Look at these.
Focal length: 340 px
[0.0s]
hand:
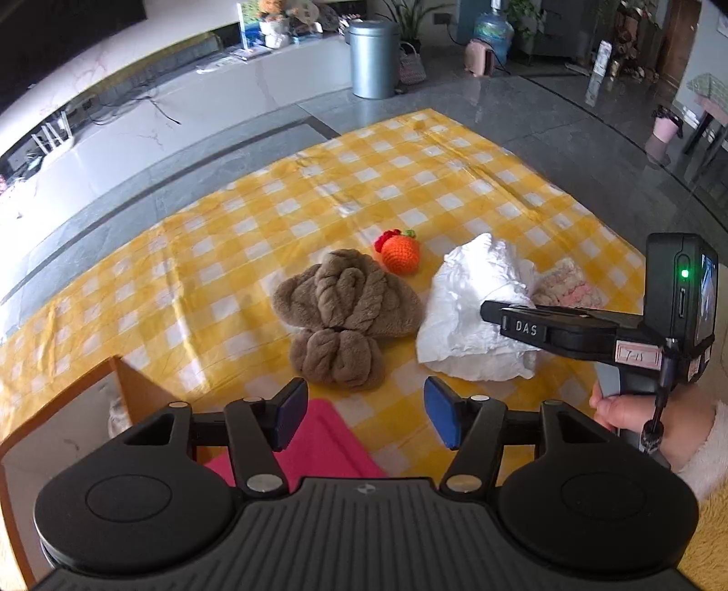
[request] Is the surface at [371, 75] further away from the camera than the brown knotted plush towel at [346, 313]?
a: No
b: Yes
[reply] b
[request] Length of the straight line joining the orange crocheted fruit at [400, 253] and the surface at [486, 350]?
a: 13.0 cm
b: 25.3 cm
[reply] a
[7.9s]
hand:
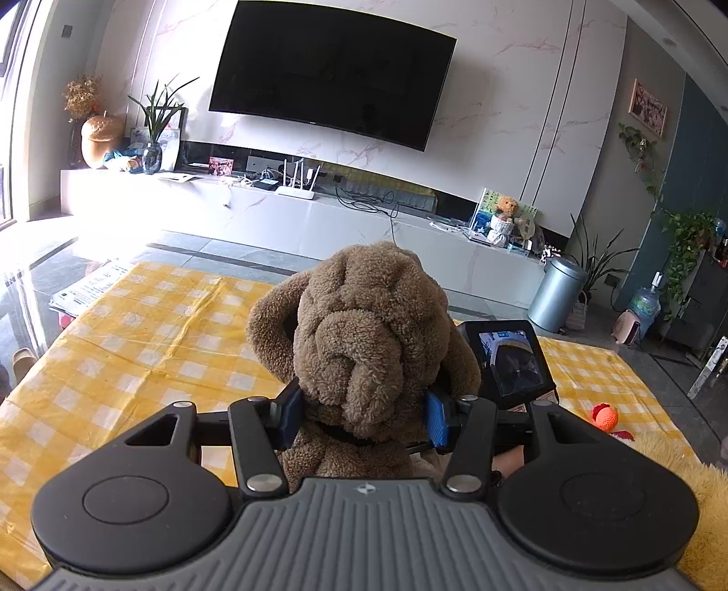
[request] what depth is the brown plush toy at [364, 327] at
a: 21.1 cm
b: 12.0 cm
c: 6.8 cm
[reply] b
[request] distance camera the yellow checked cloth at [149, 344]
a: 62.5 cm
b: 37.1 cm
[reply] b
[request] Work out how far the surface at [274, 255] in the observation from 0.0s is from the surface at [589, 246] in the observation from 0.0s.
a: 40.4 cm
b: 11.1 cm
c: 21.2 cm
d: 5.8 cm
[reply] a
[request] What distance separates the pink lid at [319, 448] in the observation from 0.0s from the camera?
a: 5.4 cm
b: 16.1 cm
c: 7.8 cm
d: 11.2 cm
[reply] b
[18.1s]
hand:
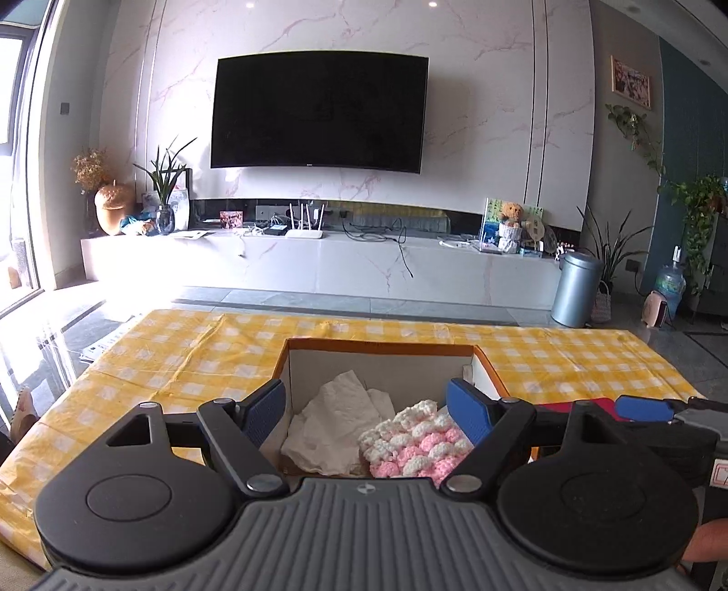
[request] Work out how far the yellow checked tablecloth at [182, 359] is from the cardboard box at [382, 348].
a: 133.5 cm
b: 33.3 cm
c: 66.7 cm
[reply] b
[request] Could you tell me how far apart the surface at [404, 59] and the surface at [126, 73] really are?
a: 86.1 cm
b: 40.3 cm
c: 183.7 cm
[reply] c
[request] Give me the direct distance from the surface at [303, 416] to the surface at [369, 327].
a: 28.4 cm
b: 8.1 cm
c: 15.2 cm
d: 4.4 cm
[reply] a
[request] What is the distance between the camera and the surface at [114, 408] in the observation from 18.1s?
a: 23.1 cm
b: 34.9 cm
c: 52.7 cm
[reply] b
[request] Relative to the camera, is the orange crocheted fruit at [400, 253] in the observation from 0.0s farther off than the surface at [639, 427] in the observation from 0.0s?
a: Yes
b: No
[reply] a
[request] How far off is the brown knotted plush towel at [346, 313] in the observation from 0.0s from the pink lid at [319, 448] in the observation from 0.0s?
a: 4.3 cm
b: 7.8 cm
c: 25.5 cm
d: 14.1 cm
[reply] d
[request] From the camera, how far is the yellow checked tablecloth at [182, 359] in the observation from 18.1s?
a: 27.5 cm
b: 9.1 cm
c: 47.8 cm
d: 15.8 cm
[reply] c
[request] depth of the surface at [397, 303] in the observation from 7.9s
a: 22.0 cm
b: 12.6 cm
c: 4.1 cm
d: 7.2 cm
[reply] b
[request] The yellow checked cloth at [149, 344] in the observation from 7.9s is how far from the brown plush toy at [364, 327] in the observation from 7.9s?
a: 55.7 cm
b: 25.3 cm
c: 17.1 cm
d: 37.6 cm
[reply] d
